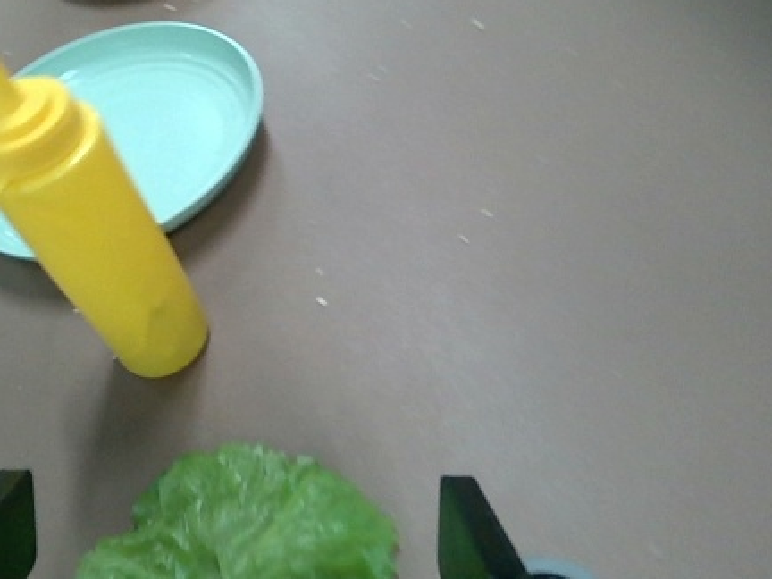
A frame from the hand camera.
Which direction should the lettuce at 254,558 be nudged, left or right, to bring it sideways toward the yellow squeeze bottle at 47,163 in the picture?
left
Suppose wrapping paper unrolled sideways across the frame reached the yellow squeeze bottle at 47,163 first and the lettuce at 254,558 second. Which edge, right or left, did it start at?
left
